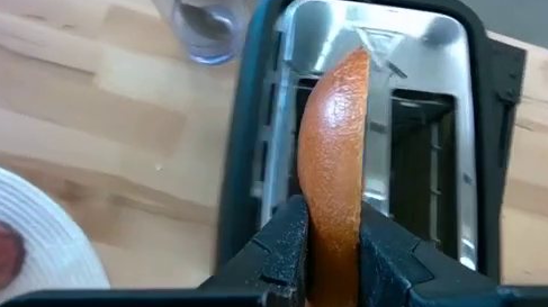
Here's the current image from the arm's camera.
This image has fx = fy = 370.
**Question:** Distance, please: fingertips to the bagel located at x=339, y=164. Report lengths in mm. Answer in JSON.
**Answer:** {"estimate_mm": 23}

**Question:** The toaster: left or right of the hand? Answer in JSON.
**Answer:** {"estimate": "left"}

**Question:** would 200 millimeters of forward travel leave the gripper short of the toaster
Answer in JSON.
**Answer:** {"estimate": false}

